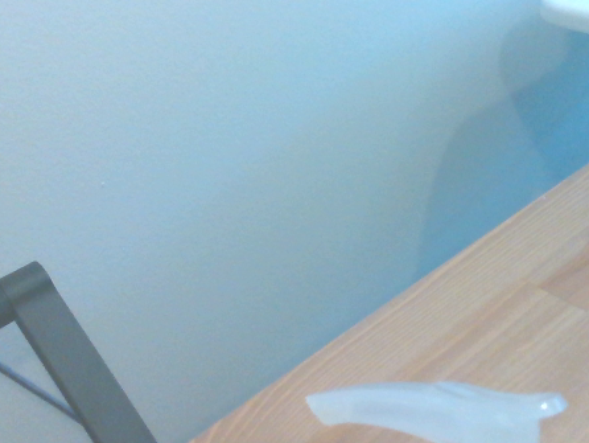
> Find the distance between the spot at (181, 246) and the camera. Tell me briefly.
About 74.3 cm.
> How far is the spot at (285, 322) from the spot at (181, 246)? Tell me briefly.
Estimated: 17.9 cm.
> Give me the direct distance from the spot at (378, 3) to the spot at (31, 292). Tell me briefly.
About 46.4 cm apart.
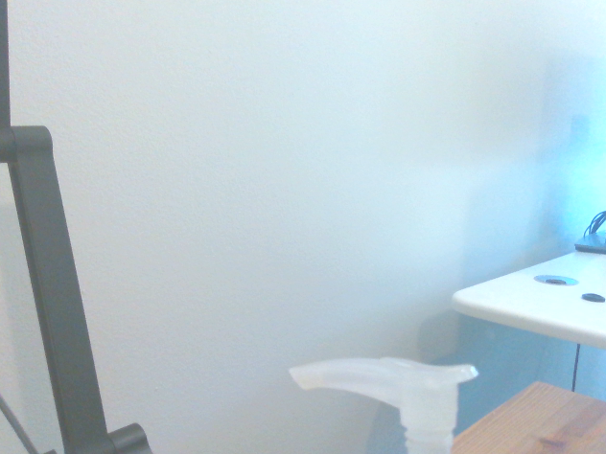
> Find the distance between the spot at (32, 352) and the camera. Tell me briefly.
About 55.2 cm.
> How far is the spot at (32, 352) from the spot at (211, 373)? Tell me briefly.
Estimated: 20.6 cm.
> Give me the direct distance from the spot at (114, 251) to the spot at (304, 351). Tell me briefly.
About 31.6 cm apart.
